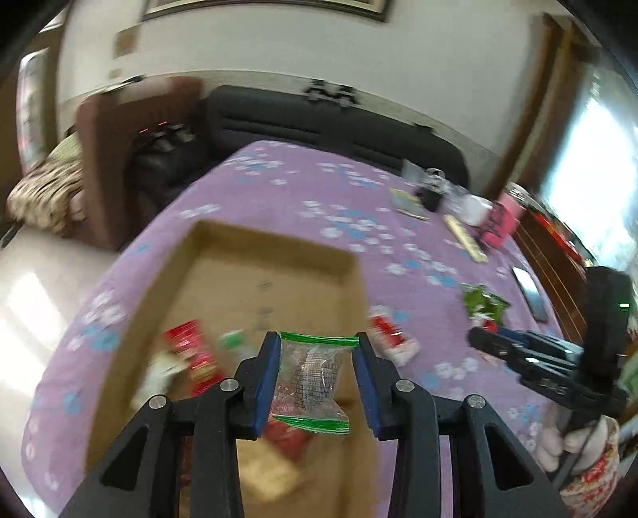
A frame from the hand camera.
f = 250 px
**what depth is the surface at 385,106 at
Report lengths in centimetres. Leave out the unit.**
131.2

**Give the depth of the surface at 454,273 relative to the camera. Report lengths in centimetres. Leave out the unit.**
38.9

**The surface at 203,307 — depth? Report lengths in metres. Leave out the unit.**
0.227

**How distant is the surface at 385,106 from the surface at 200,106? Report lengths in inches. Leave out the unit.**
47.8

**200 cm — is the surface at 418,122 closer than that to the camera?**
yes

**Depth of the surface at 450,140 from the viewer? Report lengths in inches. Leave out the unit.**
54.6

